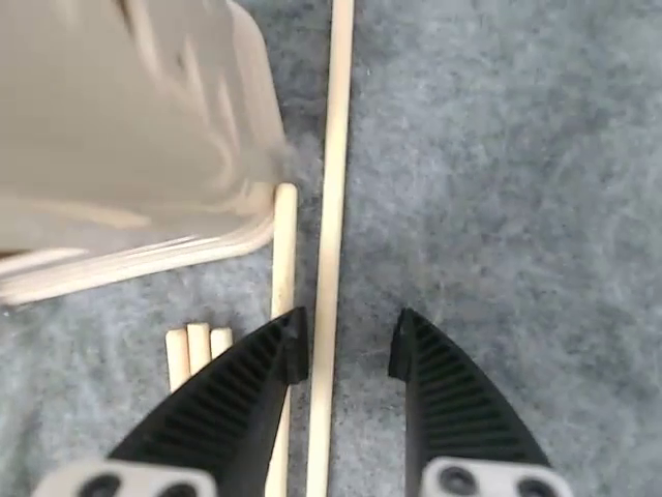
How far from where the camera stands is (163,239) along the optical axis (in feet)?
0.482

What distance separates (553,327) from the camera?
13.6cm

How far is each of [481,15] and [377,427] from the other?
12.6cm

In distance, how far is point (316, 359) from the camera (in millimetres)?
139

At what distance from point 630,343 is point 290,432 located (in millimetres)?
102

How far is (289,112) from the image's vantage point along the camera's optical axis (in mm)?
144

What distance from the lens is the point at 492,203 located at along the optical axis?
0.137 meters

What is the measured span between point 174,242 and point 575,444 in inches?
5.28

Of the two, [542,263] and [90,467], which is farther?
[542,263]

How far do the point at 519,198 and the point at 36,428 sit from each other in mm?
170

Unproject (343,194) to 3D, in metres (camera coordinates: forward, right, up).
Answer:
(0.140, 0.001, 0.017)

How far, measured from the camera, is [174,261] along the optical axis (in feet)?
0.482

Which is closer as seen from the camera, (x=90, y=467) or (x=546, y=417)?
(x=90, y=467)

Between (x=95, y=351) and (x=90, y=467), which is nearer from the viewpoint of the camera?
(x=90, y=467)

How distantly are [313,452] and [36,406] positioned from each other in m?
0.093

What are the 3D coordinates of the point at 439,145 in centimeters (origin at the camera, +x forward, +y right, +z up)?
(13.9, 2.9, 3.1)

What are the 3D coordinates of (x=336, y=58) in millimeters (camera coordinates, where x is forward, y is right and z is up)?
(139, -1, 57)

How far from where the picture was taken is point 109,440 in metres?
0.149

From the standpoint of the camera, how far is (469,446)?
0.083m

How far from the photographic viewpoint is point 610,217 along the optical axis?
5.29 inches

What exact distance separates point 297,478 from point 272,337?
0.053 meters
